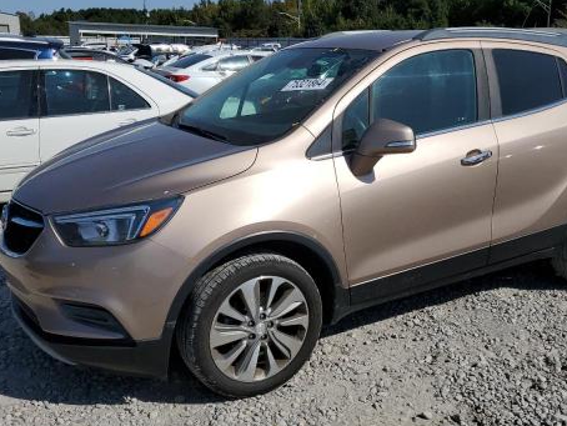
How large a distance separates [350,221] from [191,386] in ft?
3.91

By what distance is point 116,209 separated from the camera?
9.31 ft

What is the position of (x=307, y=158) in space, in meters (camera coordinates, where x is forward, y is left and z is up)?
(3.08, -0.12, 0.27)

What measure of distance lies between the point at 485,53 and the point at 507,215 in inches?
39.3

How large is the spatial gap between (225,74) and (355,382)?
12.4 meters

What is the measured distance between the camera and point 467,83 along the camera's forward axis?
12.0ft

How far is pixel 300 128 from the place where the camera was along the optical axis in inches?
124

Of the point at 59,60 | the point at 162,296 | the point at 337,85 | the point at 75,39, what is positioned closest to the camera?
the point at 162,296

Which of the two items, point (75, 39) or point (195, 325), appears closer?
point (195, 325)

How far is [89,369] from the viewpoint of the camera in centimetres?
306

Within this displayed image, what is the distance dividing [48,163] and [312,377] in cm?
195

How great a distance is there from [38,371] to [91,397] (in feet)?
1.41

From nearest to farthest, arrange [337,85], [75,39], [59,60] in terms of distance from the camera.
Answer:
[337,85]
[59,60]
[75,39]

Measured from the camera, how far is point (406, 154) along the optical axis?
331cm

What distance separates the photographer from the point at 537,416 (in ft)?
9.50

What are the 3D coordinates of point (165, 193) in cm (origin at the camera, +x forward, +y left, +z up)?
(285, 53, 9)

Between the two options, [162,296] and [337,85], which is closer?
[162,296]

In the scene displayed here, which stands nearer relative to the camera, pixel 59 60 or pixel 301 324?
pixel 301 324

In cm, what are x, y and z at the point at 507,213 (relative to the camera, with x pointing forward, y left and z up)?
(372, -136, 0)

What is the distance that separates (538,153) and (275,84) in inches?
65.8

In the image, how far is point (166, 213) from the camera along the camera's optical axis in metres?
2.82

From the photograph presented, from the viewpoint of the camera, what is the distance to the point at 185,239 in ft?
9.15

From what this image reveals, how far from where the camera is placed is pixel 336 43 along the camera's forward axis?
155 inches
